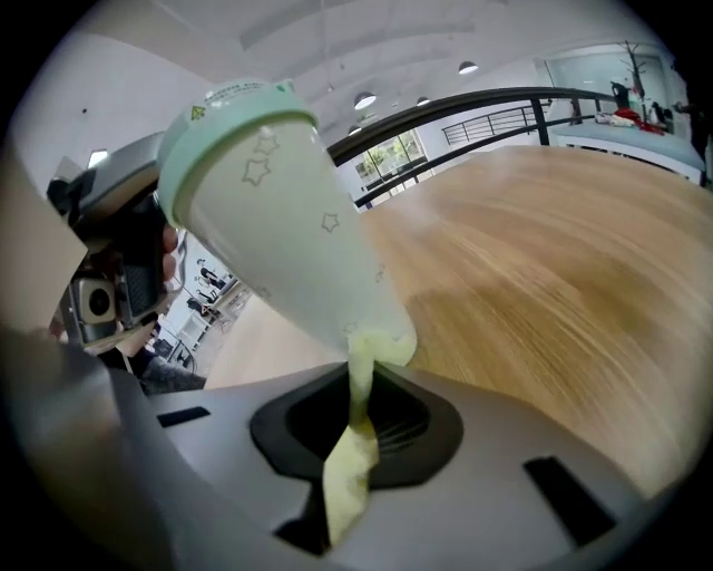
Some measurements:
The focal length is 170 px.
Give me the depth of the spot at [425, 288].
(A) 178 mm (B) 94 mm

(A) 178 mm

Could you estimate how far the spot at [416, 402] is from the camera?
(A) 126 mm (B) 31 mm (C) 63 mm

(C) 63 mm

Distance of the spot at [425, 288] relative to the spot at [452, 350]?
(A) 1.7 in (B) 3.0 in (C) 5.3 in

(B) 3.0 in

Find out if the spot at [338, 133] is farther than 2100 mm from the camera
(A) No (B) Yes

(B) Yes

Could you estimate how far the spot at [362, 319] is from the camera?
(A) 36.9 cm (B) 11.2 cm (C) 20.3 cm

(B) 11.2 cm

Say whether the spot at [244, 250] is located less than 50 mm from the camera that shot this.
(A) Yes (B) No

(B) No

